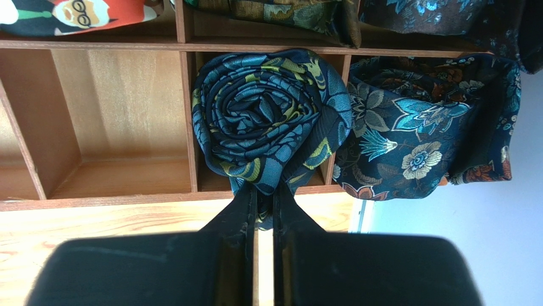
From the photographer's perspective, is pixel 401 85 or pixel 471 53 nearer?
pixel 471 53

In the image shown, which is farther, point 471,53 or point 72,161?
point 72,161

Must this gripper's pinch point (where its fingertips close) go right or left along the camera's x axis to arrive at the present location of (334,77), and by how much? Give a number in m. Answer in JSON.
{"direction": "right", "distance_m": 0.031}

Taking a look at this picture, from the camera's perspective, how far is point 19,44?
0.393 ft

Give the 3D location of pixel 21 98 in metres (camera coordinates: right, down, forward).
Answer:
(-0.125, -0.027, 0.138)

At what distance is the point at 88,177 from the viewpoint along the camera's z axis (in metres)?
0.177

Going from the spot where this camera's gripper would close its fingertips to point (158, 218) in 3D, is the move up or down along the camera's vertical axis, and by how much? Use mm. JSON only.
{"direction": "down", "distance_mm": 39}

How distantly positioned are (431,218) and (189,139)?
0.207 meters

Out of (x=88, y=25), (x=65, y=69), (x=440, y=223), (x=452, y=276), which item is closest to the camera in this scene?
(x=452, y=276)

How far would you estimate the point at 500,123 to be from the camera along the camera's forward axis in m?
0.129

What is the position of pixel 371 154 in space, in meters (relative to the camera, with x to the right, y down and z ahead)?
(0.057, 0.001, 0.150)

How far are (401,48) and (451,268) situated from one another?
0.146m

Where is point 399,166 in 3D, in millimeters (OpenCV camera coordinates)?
(73, 8, 150)

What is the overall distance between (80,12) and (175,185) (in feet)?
0.340

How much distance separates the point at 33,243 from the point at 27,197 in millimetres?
96

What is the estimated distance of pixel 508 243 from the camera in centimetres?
16.8

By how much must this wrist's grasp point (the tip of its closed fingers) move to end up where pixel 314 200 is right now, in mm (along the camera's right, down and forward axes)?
(42, 26, 95)

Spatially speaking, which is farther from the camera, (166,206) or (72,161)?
(166,206)

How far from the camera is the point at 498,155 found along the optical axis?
0.409 ft

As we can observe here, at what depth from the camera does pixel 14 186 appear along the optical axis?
0.165 metres

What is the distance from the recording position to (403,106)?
0.432 ft

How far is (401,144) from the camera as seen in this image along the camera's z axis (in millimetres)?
142

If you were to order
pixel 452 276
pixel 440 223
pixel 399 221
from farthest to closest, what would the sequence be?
1. pixel 399 221
2. pixel 440 223
3. pixel 452 276

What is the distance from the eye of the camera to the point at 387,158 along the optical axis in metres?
0.148

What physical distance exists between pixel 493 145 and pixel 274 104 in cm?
10.6

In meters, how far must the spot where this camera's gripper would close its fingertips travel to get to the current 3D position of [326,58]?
0.079

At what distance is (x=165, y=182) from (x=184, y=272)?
15.6 cm
